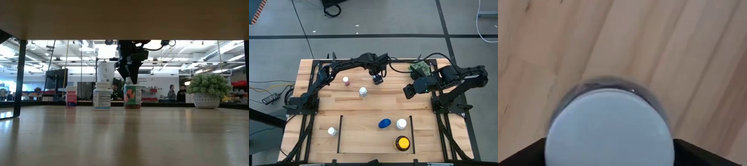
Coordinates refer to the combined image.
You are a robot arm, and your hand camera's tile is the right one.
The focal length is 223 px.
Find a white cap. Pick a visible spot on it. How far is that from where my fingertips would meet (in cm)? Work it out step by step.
Where the fingertips would meet: at (615, 150), depth ≈ 11.0 cm
White cap: at (609, 151), depth ≈ 8.3 cm
Forward = object depth - fingertip depth = 8.3 - 11.0 = -2.7 cm
Right of the fingertips ≈ -0.5 cm
Down from the fingertips ≈ -0.4 cm
Distance = sqrt(forward^2 + right^2 + down^2) = sqrt((-2.7)^2 + (-0.5)^2 + (-0.4)^2) = 2.8 cm
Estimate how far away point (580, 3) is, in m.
0.188
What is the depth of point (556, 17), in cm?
19.1
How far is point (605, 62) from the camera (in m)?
0.193
